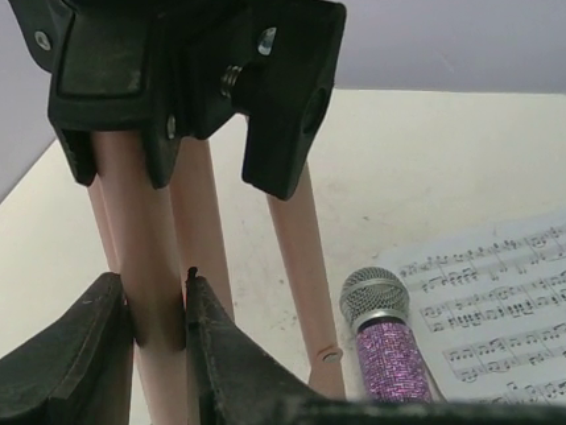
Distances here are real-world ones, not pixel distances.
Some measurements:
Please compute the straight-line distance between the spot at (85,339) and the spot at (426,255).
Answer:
They're about 45.0 cm apart.
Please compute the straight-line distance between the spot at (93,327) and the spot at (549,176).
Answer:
They're about 55.3 cm apart.
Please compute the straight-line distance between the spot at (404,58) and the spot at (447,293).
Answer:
They're about 36.9 cm apart.
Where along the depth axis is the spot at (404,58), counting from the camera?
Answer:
75.0 cm from the camera.
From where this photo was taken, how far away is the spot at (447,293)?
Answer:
48.4 cm, roughly.
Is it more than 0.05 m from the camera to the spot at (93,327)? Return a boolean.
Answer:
True
